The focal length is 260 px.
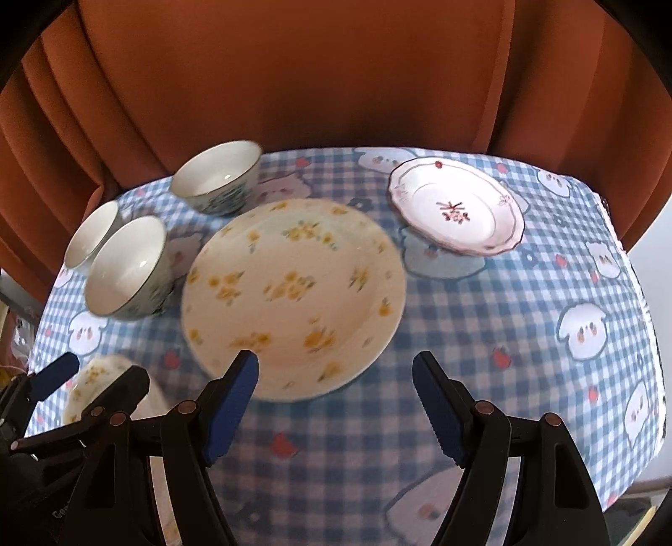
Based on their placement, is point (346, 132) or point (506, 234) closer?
point (506, 234)

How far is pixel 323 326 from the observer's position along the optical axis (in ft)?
0.725

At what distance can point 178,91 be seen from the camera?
0.251 metres

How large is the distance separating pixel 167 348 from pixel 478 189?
0.428 meters

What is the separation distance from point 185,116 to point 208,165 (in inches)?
4.84

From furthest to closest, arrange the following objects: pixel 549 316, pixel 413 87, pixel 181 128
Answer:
pixel 181 128
pixel 413 87
pixel 549 316

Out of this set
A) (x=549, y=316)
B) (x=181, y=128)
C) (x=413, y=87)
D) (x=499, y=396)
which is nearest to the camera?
(x=499, y=396)

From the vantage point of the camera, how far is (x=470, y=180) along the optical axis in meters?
0.302

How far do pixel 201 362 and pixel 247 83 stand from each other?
361mm

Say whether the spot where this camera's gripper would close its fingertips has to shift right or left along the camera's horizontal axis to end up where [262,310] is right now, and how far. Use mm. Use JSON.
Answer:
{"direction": "left", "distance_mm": 68}

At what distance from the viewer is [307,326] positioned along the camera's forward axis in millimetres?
223

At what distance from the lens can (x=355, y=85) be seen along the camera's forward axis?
0.278 m

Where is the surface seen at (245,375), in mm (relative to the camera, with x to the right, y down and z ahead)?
(-36, 35, 96)

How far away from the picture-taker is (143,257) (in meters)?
0.241

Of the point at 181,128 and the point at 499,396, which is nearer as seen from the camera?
the point at 499,396

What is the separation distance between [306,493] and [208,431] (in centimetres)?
15.4

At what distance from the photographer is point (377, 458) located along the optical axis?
171 mm

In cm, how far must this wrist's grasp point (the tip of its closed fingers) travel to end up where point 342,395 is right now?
8.7

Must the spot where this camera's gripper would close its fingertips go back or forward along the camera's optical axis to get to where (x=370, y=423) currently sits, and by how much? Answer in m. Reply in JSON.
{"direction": "forward", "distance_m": 0.057}

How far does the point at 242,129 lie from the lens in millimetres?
341

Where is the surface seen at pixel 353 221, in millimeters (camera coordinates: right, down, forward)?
(19, -66, 250)

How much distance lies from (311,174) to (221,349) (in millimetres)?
273

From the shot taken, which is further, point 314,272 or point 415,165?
point 415,165

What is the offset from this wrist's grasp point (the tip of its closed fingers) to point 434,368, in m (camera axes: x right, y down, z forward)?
(0.038, -0.005, -0.037)

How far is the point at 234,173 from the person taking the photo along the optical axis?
309 mm

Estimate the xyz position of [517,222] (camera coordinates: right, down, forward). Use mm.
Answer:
(218, -78, 246)

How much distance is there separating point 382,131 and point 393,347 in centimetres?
32.8
